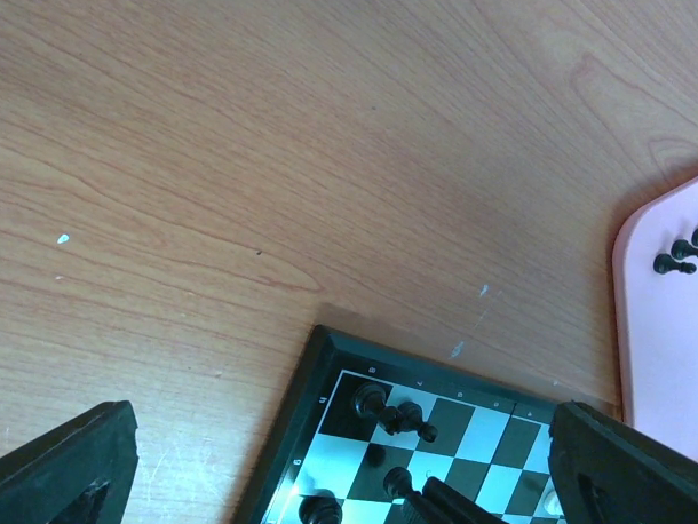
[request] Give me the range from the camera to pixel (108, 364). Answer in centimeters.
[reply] 17.6 cm
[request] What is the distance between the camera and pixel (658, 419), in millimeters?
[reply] 387 mm
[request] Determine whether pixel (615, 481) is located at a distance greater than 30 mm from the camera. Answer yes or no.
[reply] yes
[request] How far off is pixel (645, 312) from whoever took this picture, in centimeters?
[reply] 34.4 cm
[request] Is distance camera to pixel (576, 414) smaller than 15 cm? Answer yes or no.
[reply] yes
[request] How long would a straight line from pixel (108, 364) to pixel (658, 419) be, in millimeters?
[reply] 432 mm
